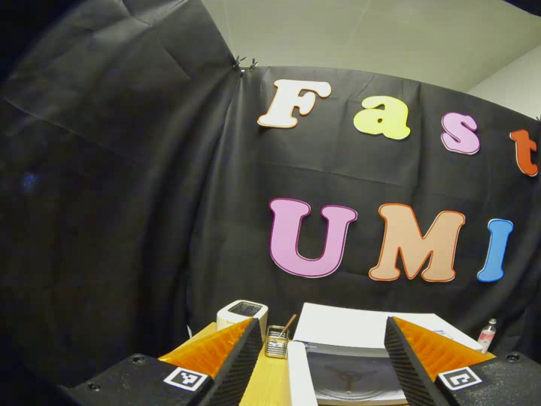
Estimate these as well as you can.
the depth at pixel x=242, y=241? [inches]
35.0 in

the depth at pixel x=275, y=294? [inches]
32.6 in

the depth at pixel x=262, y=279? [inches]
33.4 in

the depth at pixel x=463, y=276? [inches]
25.3 in

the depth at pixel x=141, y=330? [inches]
25.1 in

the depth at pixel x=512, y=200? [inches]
24.2 in

